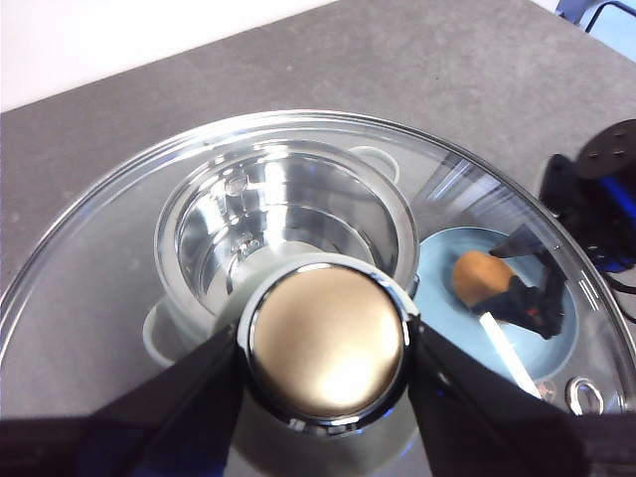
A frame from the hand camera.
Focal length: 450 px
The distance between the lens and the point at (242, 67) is 77.0 centimetres.
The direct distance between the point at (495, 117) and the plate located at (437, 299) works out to 37.2 centimetres.
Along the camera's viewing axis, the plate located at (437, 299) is 52.6 centimetres out.
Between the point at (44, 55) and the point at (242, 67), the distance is 29.1 centimetres.
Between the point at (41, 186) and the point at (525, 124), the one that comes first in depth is the point at (41, 186).
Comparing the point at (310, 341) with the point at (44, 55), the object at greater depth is the point at (44, 55).
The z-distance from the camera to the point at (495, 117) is 73.8 centimetres.
